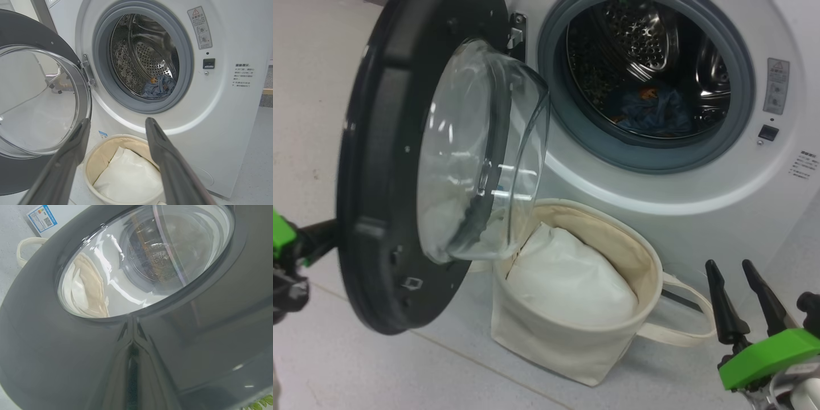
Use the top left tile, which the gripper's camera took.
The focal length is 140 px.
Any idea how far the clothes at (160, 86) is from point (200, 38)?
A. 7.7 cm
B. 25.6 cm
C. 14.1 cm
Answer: B. 25.6 cm
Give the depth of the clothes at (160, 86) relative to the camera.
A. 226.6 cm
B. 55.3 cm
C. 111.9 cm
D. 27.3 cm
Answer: B. 55.3 cm
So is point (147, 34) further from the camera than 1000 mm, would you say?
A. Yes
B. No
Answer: B. No
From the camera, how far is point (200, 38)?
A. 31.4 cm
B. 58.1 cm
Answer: A. 31.4 cm
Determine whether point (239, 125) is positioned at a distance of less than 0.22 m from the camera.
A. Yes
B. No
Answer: B. No
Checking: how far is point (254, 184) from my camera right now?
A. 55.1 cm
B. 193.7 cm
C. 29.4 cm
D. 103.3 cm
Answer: A. 55.1 cm
